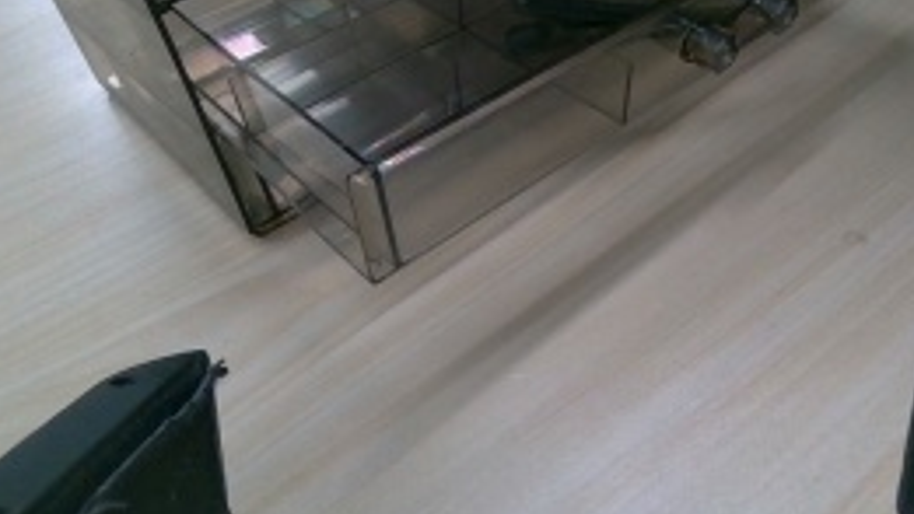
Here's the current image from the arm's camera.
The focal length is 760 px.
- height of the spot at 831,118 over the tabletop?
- 0.000 metres
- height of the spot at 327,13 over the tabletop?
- 0.052 metres
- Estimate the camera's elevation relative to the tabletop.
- 0.150 metres
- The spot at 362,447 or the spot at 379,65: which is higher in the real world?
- The spot at 379,65
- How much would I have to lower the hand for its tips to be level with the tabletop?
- 0.058 metres
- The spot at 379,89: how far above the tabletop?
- 0.026 metres
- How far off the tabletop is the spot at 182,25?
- 0.065 metres
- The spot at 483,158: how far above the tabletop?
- 0.048 metres
